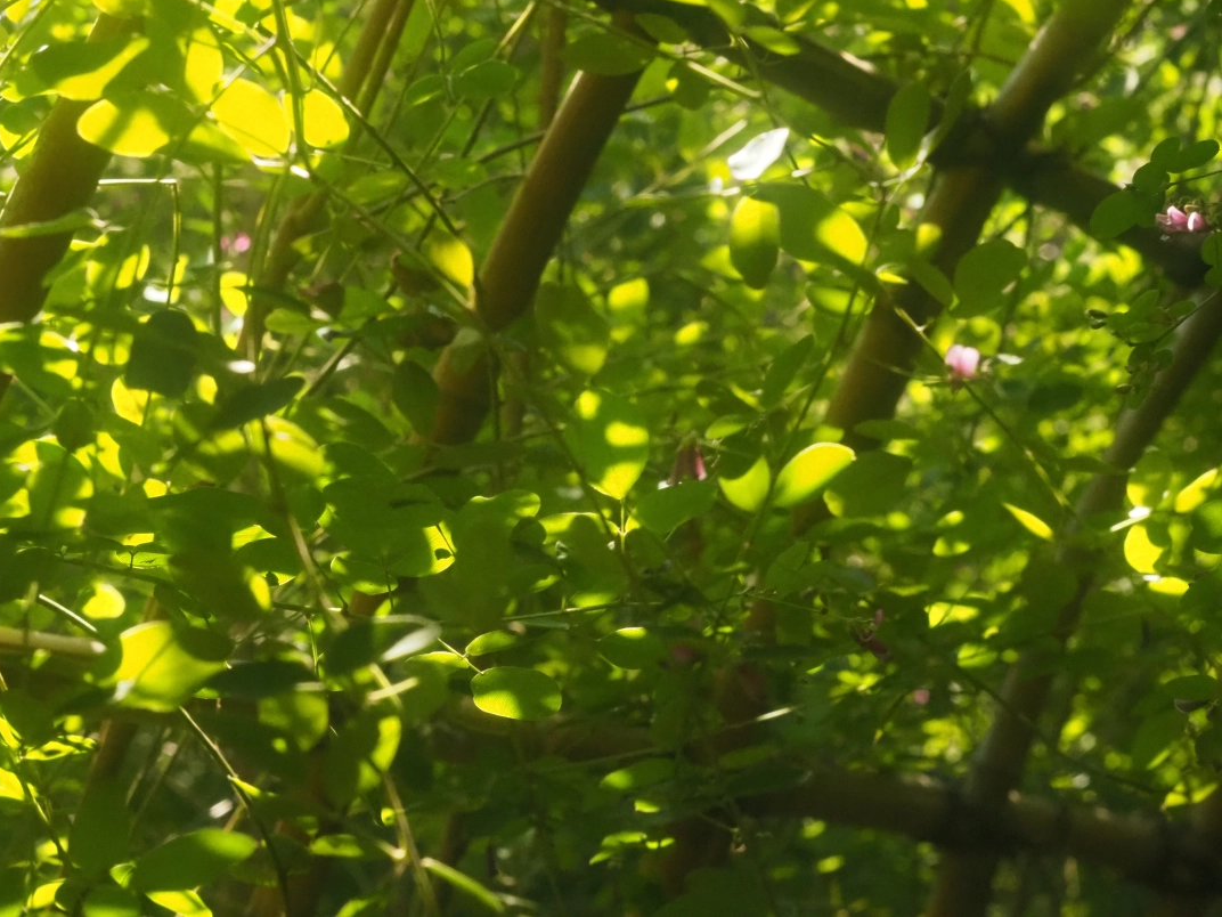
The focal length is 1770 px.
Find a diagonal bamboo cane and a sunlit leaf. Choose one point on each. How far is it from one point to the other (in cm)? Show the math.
Diagonal bamboo cane: at (361, 100), depth ≈ 85.8 cm
Sunlit leaf: at (516, 692), depth ≈ 60.4 cm
Difference in the image plane ≈ 25.7 cm
Depth difference = 85.8 - 60.4 = 25.4 cm
Total distance = √(difference in the image plane² + depth difference²) = √(25.7² + 25.4²) = 36.1 cm
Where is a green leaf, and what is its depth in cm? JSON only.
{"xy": [189, 861], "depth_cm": 57.2}
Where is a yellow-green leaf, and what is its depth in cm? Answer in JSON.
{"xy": [157, 668], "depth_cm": 53.4}
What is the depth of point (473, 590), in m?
0.572
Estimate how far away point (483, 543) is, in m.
0.571
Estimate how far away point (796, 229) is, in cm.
65.3
